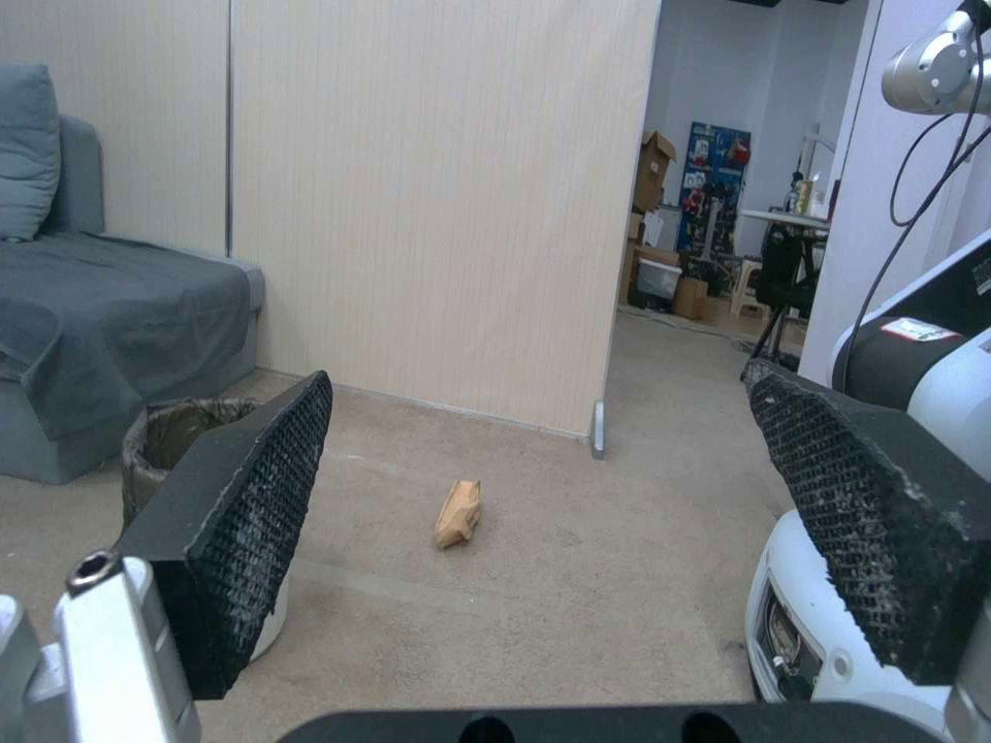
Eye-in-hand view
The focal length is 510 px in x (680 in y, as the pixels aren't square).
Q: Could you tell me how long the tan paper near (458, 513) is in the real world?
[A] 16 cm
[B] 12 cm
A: A
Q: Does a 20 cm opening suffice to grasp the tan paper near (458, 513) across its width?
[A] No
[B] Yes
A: B
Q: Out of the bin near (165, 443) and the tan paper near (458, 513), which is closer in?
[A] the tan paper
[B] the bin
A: B
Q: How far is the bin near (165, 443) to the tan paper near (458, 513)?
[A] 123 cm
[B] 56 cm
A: B
